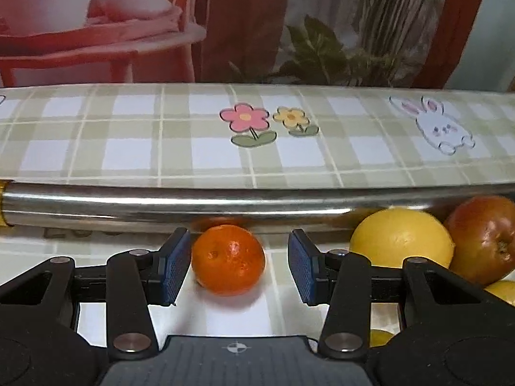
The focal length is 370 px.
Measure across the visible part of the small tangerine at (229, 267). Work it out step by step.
Real span ≈ 3.9 cm
Edge pixels: (220, 225), (236, 295)
Span in the image = √((236 - 220)² + (295 - 225)²) = 72 px
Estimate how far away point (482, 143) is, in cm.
32.6
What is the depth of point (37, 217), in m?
0.198
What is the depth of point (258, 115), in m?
0.328
